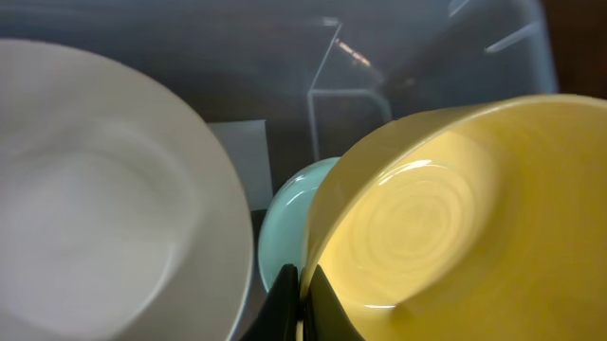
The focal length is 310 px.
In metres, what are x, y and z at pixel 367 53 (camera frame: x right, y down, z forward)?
(0.060, -0.112, 0.293)

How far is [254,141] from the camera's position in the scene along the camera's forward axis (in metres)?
0.249

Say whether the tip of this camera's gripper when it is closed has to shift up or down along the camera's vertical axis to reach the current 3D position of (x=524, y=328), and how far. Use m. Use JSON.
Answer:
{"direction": "down", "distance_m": 0.032}

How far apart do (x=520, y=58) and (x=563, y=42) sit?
0.254 ft

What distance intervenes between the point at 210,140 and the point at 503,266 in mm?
159

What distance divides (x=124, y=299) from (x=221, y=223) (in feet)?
0.259

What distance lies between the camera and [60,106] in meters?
0.171

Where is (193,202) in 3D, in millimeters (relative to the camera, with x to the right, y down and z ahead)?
(-73, 20, 200)

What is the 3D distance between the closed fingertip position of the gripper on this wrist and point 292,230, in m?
0.094

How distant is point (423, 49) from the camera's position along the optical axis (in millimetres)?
311

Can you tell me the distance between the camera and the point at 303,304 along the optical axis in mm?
77

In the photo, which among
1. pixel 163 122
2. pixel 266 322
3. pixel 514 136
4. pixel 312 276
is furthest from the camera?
pixel 163 122

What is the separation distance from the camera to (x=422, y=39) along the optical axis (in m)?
0.313

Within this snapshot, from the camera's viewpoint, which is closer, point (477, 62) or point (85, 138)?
point (85, 138)

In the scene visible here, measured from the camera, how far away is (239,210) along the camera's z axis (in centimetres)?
18.0

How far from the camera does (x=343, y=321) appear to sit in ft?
0.200

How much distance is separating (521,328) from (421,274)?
44mm

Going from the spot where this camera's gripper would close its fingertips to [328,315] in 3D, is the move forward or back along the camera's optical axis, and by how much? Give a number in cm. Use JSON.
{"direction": "back", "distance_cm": 3.3}

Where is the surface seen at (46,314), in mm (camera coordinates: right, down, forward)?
(-151, 84, 178)

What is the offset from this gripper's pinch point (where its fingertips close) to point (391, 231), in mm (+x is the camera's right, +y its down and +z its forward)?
(37, -9, 32)

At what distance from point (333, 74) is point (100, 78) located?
18.2 cm

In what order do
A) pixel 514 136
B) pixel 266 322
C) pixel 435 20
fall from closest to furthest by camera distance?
pixel 266 322, pixel 514 136, pixel 435 20

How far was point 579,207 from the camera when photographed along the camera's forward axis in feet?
0.383

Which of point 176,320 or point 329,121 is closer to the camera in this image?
point 176,320

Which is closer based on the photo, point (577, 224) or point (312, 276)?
point (312, 276)

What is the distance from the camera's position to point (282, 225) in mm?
186

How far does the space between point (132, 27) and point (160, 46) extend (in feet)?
0.084
